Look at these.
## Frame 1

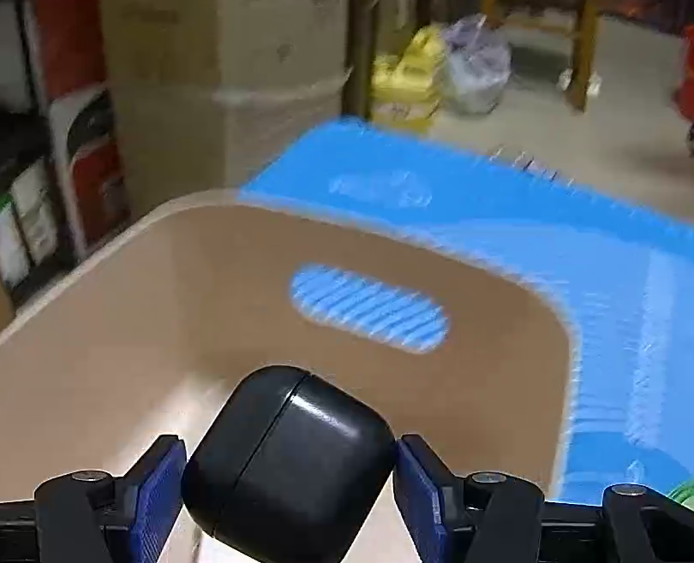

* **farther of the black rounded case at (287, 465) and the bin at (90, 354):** bin
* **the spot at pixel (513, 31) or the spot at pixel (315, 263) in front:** spot at pixel (315, 263)
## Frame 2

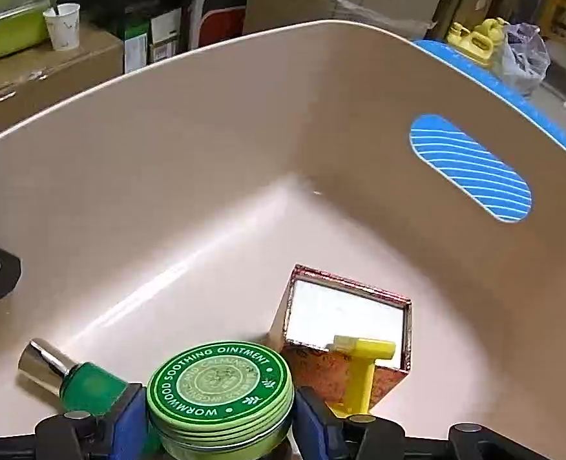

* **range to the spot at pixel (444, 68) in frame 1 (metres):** 1.64
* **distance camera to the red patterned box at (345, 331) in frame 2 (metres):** 0.19
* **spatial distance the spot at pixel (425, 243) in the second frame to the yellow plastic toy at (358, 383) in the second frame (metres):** 0.14
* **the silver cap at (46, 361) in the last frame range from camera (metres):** 0.19
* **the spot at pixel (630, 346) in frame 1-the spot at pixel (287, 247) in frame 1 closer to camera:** spot at pixel (287, 247) in frame 1
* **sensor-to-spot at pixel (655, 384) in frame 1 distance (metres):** 0.38
